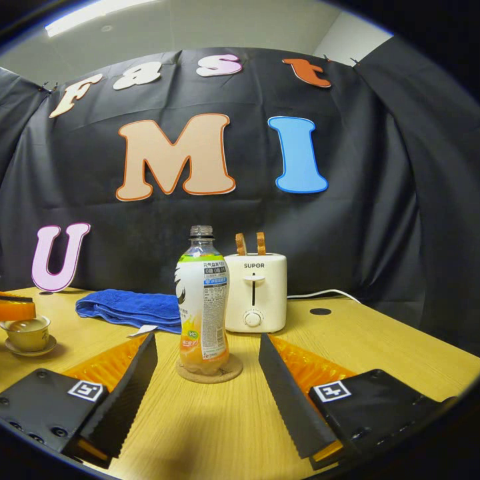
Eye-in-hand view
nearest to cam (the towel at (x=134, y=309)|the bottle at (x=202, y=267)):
the bottle
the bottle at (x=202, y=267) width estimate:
5.5 centimeters
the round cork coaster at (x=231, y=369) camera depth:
25.7 centimeters
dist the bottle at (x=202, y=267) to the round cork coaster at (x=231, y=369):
18.0 centimeters
